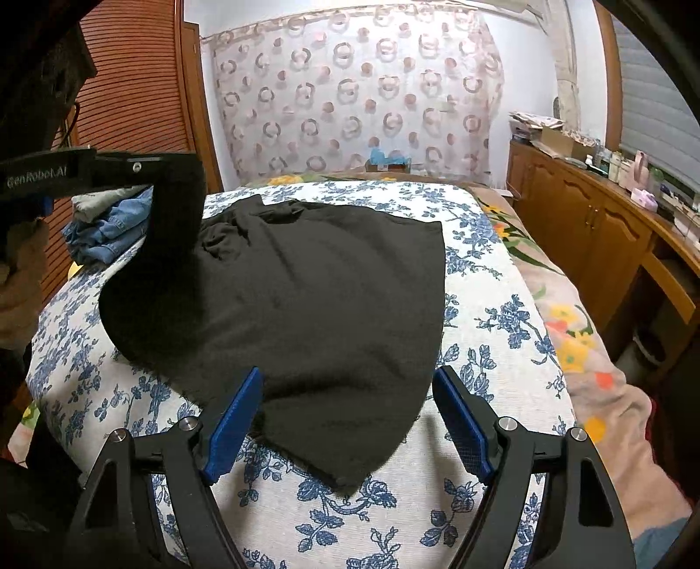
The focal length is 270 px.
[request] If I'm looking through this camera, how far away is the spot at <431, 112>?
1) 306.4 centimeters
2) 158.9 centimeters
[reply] 2) 158.9 centimeters
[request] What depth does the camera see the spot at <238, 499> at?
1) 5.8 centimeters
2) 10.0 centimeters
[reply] 2) 10.0 centimeters
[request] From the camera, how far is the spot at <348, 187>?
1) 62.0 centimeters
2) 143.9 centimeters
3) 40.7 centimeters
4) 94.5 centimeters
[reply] 3) 40.7 centimeters
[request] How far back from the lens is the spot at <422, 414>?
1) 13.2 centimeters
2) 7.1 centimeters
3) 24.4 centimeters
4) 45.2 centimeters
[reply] 1) 13.2 centimeters
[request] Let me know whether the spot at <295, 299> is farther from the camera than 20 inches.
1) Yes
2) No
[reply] 2) No
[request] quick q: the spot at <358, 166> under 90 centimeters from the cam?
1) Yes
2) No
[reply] 2) No
